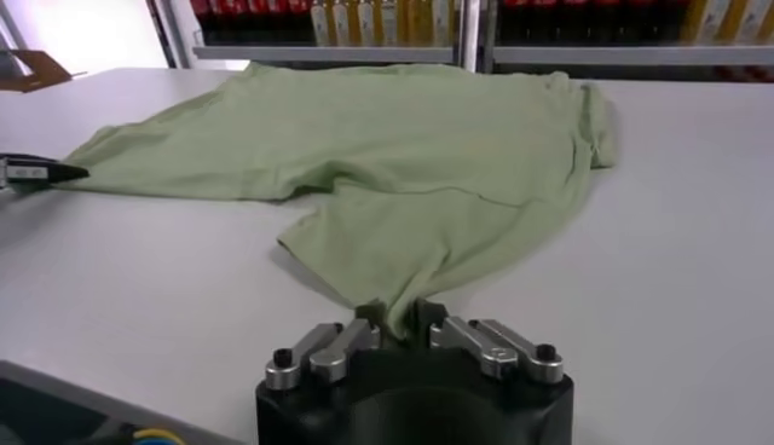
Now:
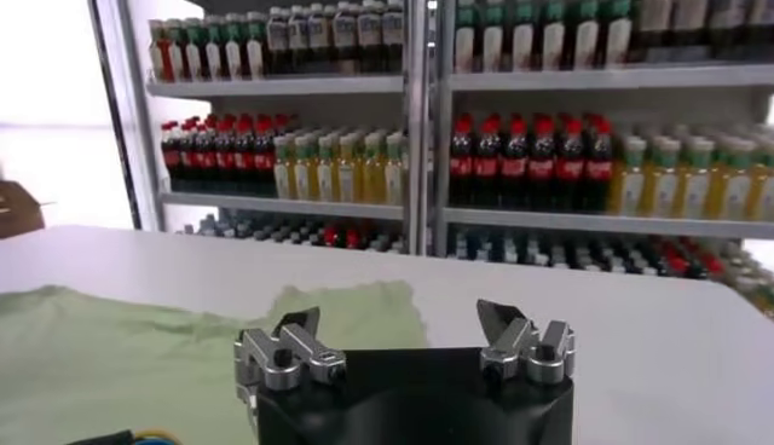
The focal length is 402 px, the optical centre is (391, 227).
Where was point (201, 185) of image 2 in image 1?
[235, 36]
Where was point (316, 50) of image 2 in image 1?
out of view
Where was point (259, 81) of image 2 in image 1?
out of view
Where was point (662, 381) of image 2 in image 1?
[751, 162]
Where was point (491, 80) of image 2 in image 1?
out of view
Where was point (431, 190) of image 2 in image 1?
[482, 26]
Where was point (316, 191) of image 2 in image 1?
[357, 35]
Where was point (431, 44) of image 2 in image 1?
out of view
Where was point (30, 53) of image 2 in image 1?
out of view
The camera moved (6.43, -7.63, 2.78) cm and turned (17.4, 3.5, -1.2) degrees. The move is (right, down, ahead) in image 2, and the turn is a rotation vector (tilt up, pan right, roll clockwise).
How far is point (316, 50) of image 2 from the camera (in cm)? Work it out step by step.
Same point in image 1: out of view, so can't triangulate
Estimated depth: about 115.7 cm
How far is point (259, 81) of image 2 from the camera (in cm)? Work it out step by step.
Same point in image 1: out of view, so can't triangulate
Estimated depth: about 118.7 cm
